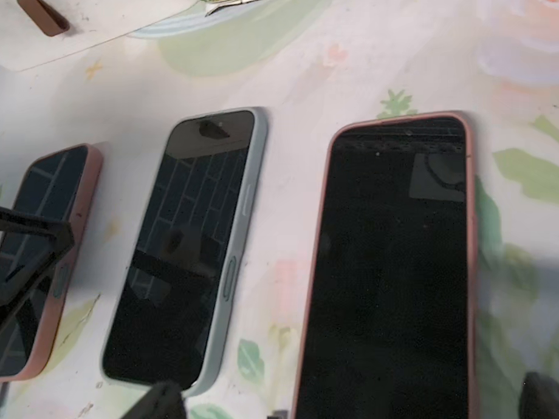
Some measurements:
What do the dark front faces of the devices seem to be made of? Shiny black glass
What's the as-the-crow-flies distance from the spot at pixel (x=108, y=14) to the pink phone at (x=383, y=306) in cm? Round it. Approximately 34 centimetres
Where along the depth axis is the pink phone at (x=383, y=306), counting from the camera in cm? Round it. Approximately 17 centimetres
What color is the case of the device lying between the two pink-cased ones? Gray
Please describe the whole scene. Three phones with dark screens lie on a pale surface decorated with soft pink and green flowers and leaves. Two have pinkish cases and the middle one is a light grayish blue. Dark gripper parts show at the edges of the view, and some of the screens reflect their surroundings.
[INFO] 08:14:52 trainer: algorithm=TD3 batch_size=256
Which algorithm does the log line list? The log line lists TD3 as the algorithm.
